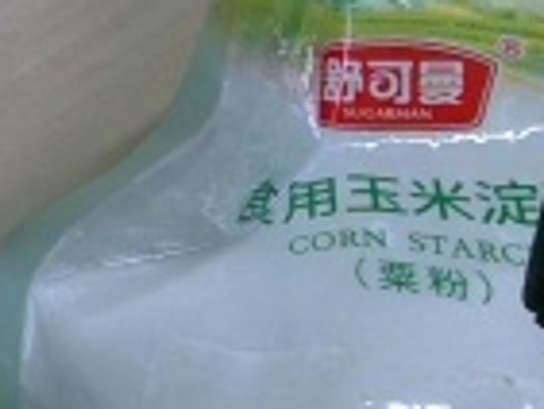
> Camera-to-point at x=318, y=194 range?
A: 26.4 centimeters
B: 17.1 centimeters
B
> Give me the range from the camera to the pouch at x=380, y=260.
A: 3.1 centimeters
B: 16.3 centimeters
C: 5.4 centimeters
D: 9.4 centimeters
B
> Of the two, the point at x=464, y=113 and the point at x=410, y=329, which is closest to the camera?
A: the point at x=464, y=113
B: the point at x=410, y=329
B
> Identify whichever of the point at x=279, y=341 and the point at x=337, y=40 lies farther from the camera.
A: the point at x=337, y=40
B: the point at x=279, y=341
A
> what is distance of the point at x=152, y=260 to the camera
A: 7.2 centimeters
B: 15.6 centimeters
B
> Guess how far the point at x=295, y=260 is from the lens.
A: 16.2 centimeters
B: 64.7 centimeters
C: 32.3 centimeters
A
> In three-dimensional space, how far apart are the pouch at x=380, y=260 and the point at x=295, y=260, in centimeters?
1.5 centimeters
